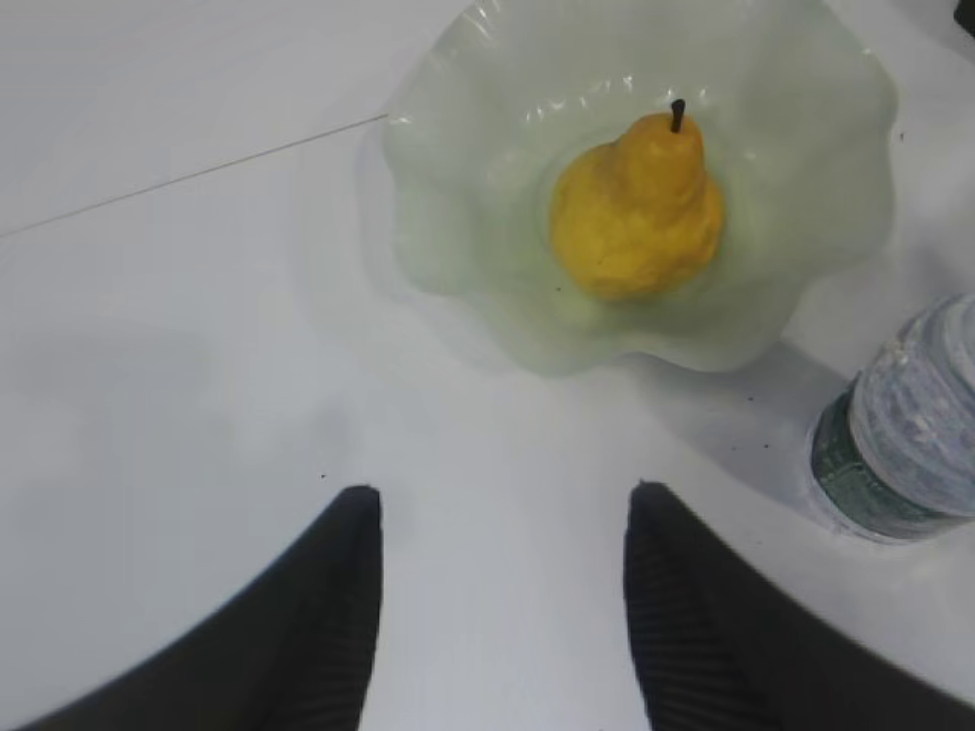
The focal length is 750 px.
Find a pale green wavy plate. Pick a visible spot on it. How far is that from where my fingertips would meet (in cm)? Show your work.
Where the fingertips would meet: pixel (501, 538), depth ≈ 12.0 cm
Pale green wavy plate: pixel (459, 213), depth ≈ 36.4 cm
Ahead = object depth - fingertip depth = 36.4 - 12.0 = 24.4 cm
Right of the fingertips ≈ -1.6 cm
Down from the fingertips ≈ -9.4 cm
Total distance = sqrt(ahead^2 + right^2 + down^2) = sqrt(24.4^2 + (-1.6)^2 + (-9.4)^2) = 26.2 cm
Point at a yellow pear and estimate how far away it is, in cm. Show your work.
Location: (639, 206)
Edge pixels: (555, 255), (710, 177)
Size in pixels = sqrt((710 - 555)^2 + (255 - 177)^2) = 174 px
Real size ≈ 7.1 cm
Depth = focal length * real size / size in pixels = 750 * 7.1 / 174 = 30.6 cm
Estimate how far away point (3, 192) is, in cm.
45.2
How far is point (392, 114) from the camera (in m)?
0.355
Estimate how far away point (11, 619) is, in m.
0.351
